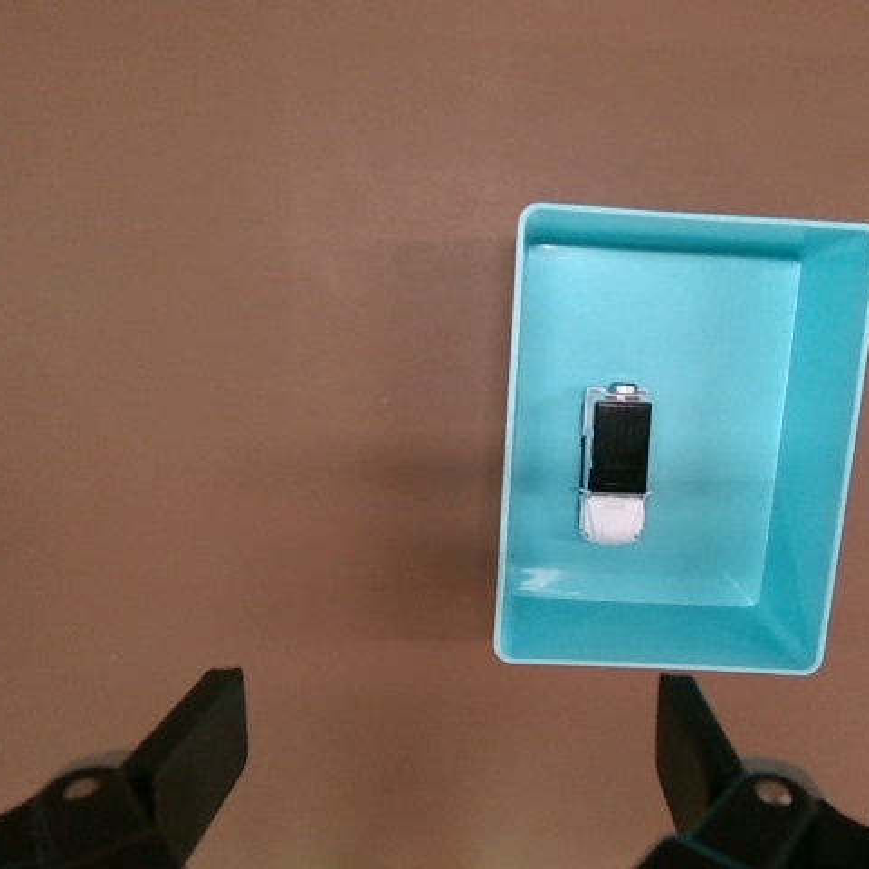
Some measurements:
Given the gripper's current pointing direction, how far ahead of the fingertips is the turquoise bin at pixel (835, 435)? In centimetres, please. -> Around 33.3 centimetres
Say the move that gets the fingers lined up with the turquoise bin. In centimetres, please. -> 24.8 centimetres to the right; 2.3 centimetres up
